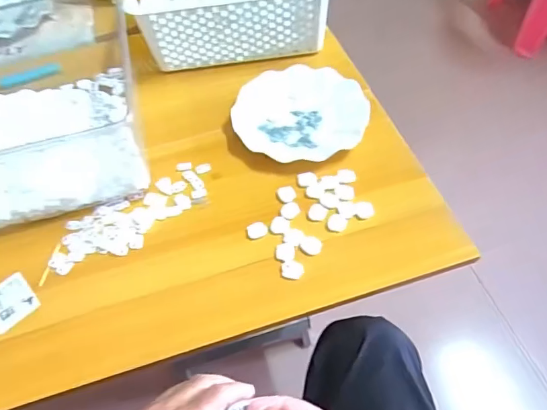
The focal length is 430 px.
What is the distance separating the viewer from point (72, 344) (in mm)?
456

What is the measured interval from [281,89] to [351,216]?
237 mm

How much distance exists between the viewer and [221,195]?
1.793ft

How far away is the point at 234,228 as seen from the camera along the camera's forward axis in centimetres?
51.6

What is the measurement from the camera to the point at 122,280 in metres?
0.492

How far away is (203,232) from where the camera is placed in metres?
0.520

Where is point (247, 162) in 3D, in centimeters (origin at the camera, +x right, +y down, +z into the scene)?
(-3.5, -5.6, 56.9)

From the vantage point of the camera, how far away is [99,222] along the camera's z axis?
0.536 meters

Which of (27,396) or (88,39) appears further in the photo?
(88,39)

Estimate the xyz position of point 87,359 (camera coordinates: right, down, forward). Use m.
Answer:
(-0.195, 0.162, 0.447)

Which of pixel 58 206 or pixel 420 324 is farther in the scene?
pixel 420 324

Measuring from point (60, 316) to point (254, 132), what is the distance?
330 mm

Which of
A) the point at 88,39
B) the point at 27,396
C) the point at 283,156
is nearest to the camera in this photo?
the point at 27,396

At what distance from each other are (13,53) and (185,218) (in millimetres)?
527

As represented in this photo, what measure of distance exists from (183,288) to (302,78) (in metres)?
0.354

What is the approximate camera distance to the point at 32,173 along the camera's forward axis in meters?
0.573

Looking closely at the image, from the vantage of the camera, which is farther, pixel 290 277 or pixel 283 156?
pixel 283 156

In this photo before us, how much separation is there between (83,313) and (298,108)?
0.386 meters

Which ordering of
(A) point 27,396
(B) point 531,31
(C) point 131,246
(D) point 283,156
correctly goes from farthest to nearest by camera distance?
(B) point 531,31
(D) point 283,156
(C) point 131,246
(A) point 27,396

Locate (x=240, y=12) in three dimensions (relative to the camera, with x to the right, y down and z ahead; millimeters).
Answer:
(-49, -281, 623)

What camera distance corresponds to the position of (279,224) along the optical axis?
51.1 centimetres

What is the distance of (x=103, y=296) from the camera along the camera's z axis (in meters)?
0.483

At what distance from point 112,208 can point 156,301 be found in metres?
0.149
